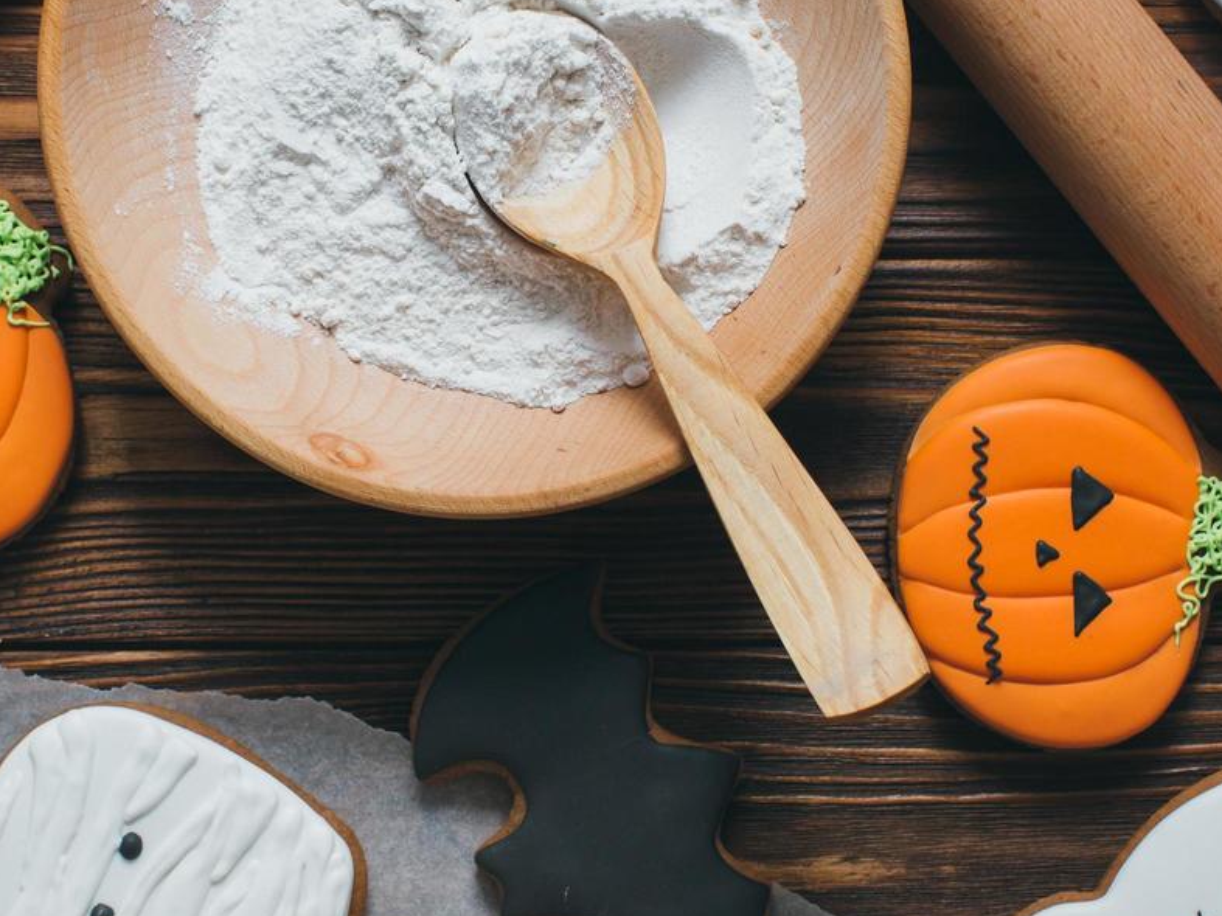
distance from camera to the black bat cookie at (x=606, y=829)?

18.2 inches

